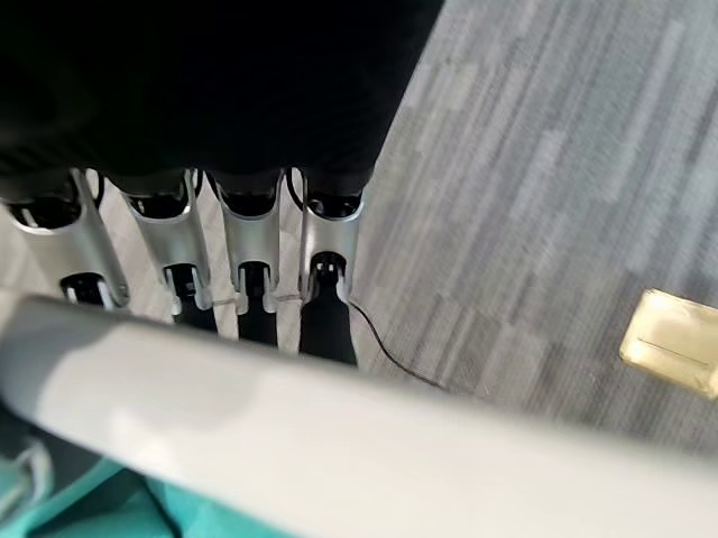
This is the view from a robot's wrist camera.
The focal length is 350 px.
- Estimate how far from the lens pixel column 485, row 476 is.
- about 4.7 centimetres
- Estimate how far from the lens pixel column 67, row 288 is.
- about 10.1 centimetres
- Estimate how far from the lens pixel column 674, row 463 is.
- about 4.8 centimetres
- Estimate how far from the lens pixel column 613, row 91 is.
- about 59.3 centimetres
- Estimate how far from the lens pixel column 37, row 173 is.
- about 6.2 centimetres
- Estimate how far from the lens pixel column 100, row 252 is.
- about 10.1 centimetres
